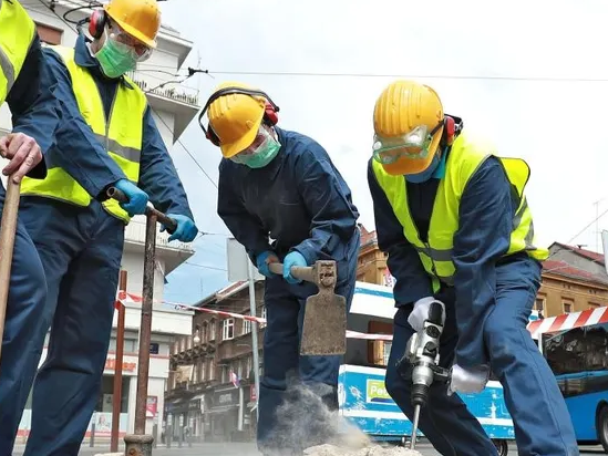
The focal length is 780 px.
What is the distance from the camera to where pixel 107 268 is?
3461mm

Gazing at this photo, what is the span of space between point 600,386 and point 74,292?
11070 mm

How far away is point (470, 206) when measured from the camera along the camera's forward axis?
3.25 m

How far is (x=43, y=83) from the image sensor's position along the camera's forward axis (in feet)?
9.85

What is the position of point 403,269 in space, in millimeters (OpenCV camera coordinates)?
(470, 196, 3816)

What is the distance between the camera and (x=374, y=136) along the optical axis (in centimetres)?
334

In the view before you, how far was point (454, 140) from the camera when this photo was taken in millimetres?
3436

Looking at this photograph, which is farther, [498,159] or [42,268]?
[498,159]

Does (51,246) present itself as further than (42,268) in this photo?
Yes

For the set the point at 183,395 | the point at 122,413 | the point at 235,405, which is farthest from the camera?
the point at 183,395

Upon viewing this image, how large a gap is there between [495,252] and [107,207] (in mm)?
1659

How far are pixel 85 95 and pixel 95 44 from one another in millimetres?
303

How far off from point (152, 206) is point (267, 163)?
750 mm

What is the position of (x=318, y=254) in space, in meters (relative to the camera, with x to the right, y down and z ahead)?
(0.06, 0.13, 3.90)

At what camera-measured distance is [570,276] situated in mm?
43498

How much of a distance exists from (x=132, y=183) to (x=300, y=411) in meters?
1.49

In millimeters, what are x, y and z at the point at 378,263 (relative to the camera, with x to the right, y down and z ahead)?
(3887, 1891, 42485)

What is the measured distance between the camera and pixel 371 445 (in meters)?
2.93

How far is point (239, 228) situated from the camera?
14.3ft

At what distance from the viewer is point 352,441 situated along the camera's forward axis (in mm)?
3869

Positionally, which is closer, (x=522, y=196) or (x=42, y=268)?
(x=42, y=268)

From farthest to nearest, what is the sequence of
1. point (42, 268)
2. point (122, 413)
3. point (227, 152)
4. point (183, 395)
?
point (183, 395), point (122, 413), point (227, 152), point (42, 268)

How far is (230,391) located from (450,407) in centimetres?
4787
